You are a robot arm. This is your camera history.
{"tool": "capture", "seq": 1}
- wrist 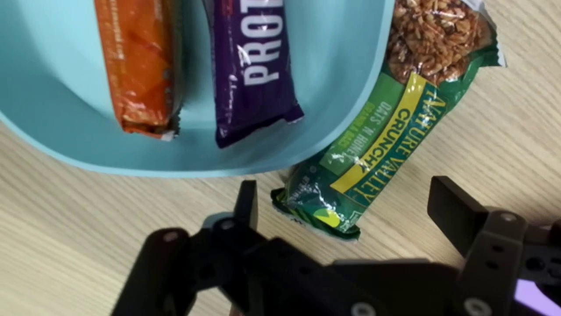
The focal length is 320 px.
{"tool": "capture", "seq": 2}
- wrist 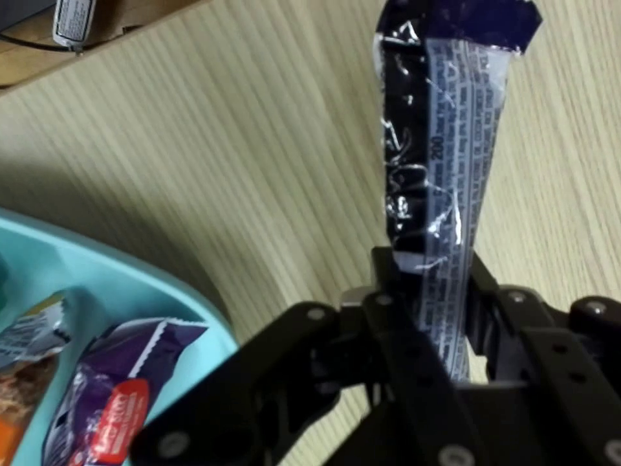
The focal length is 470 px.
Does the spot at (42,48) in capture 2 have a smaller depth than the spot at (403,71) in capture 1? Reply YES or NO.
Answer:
NO
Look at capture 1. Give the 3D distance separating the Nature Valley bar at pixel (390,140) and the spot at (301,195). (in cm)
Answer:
5.0cm
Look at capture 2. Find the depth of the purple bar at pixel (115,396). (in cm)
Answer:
19.2cm
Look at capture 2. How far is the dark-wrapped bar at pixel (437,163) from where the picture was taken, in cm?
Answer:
13.0cm
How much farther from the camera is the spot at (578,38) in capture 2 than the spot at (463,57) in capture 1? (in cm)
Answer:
4.9cm
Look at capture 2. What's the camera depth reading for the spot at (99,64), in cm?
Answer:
18.4cm
